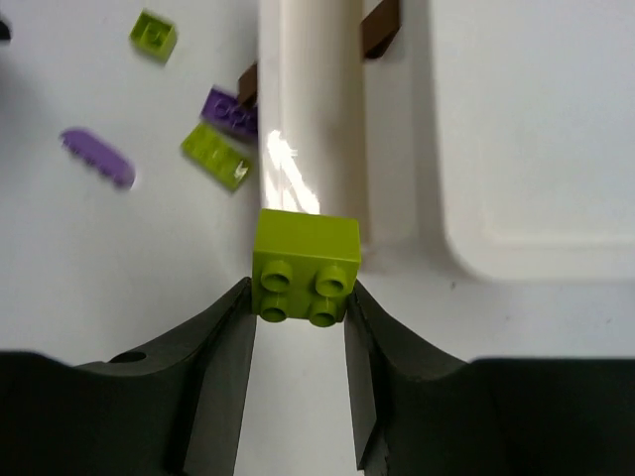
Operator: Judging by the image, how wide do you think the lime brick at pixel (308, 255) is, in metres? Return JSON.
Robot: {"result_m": 0.034}
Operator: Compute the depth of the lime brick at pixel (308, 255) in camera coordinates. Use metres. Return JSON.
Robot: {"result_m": 0.123}
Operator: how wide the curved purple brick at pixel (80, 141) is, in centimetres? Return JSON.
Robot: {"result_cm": 2.4}
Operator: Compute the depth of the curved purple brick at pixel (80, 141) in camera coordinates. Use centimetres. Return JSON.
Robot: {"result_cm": 33.6}
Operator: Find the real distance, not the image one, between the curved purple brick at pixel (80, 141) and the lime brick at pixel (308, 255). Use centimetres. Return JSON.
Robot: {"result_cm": 30.9}
